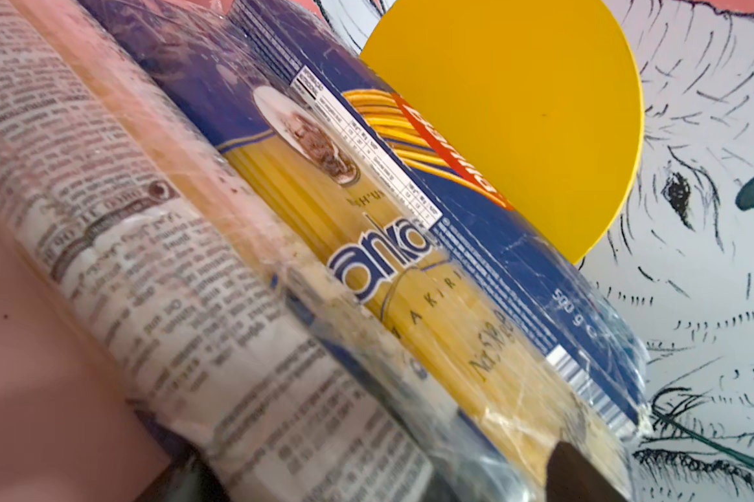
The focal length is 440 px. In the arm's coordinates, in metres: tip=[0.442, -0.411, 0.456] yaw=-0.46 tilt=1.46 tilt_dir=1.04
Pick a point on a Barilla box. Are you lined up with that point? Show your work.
Barilla box: at (536, 286)
Going straight down, the gripper lands at: (376, 465)
Gap right in the image ≈ 0.069 m
Gap up in the image ≈ 0.081 m
Image right, in the arm's axes = (cos(yaw), sin(yaw)) = (cos(-0.46), sin(-0.46)) = (0.896, -0.444)
Image up, in the arm's axes = (-sin(yaw), cos(yaw)) = (0.444, 0.896)
Move = gap right × image right + gap up × image up = 0.069 × (0.896, -0.444) + 0.081 × (0.444, 0.896) = (0.098, 0.042) m
Goal = tip + move = (0.442, -0.411) + (0.098, 0.042) = (0.540, -0.369) m
Length of the move = √(0.098² + 0.042²) = 0.107 m
Lined up (within 0.02 m)? 0.107 ≥ 0.02, so no
